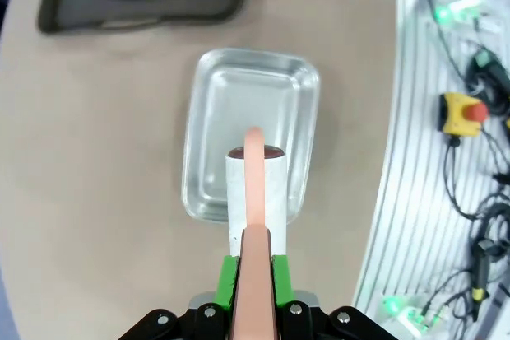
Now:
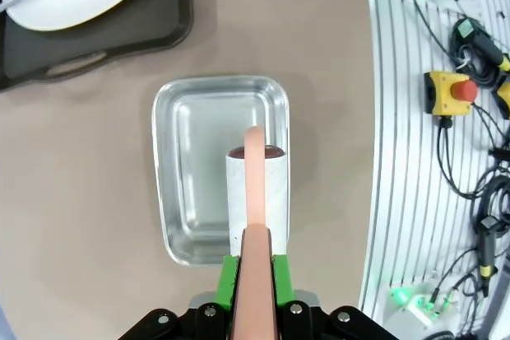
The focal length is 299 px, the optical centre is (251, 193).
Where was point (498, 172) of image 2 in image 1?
[499, 198]
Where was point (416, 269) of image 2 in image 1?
[410, 281]
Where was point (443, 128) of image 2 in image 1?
[451, 147]
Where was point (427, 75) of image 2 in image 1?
[442, 96]
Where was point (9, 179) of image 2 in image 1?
[39, 119]
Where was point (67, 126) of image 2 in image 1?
[109, 77]
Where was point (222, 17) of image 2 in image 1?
[269, 6]
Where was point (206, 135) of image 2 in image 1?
[238, 105]
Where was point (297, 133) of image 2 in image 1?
[320, 118]
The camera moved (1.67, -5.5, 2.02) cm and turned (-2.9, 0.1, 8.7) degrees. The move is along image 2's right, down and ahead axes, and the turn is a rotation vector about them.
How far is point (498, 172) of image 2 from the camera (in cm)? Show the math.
Same point in image 1: (499, 198)
Lens distortion: too large to triangulate
Depth by eye ≈ 52.2 cm
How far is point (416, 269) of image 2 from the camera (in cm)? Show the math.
Same point in image 1: (410, 281)
Lens distortion: too large to triangulate
Depth by eye ≈ 56.8 cm
